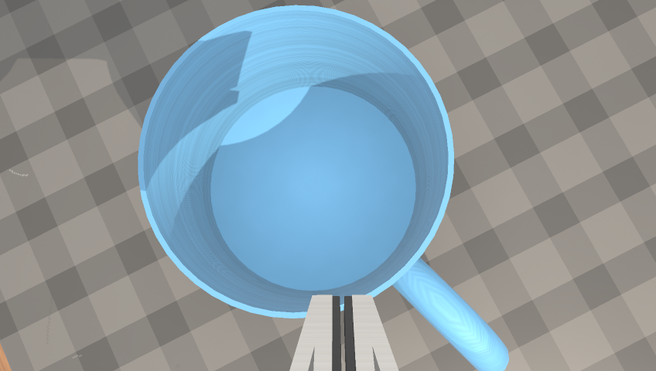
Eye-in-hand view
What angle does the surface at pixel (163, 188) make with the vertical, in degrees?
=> 0
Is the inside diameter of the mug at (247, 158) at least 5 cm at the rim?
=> Yep.
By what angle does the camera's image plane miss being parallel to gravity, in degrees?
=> 83
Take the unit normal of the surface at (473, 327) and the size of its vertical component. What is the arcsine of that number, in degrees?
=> 66
